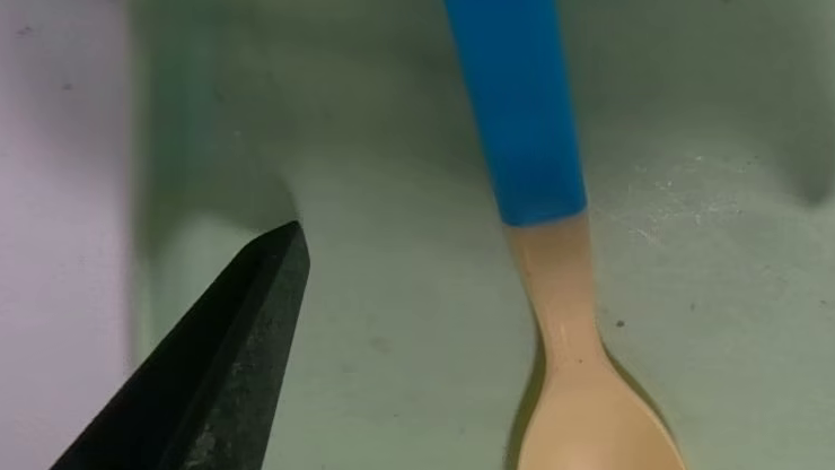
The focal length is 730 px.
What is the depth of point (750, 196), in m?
0.133
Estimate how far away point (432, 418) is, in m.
0.163
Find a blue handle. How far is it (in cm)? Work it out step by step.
Location: (533, 150)
Edge pixels: (457, 50), (556, 25)
Size in the image = sqrt((556 - 457)^2 + (50 - 25)^2) = 102 px
Physical size ≈ 1.4 cm
Distance = focal length * physical size / size in the image = 730 * 1.4 / 102 = 10.0 cm
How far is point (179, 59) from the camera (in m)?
0.114
